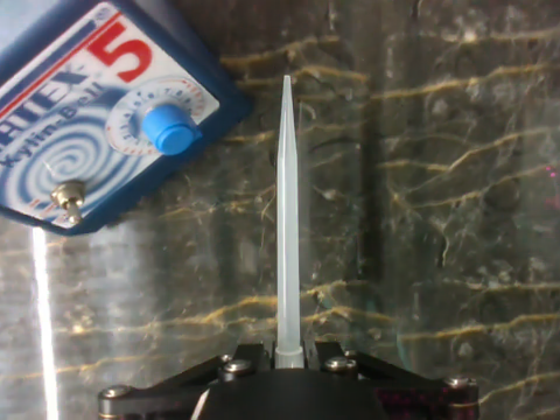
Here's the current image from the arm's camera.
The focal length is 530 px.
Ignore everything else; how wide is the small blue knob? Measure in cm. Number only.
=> 2.1
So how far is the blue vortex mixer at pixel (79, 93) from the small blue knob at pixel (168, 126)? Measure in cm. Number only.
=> 3.9
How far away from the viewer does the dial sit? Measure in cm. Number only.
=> 24.2
